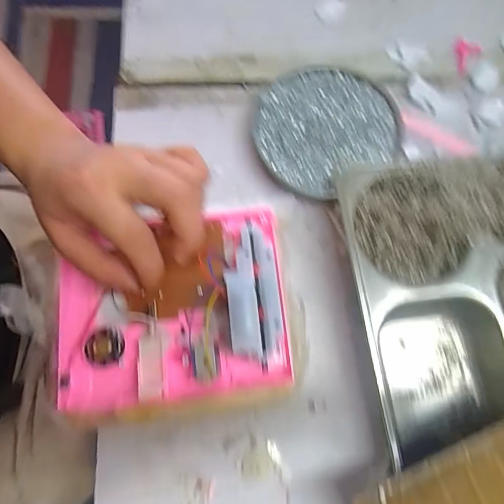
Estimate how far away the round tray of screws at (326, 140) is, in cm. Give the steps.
Opposite edges: (251, 133), (402, 133)
Physical span ≈ 14.2 cm
Span in pixels = 402 − 251 = 151 px
Focal length ≈ 370 px
Depth = focal length × physical span / span in pixels = 370 × 14.2 / 151 = 34.8 cm
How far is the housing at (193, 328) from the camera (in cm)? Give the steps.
Opposite edges: (56, 337), (284, 297)
Physical span ≈ 16.7 cm
Span in pixels = √((284 − 56)² + (337 − 297)²) = 231 px
Depth = focal length × physical span / span in pixels = 370 × 16.7 / 231 = 26.7 cm
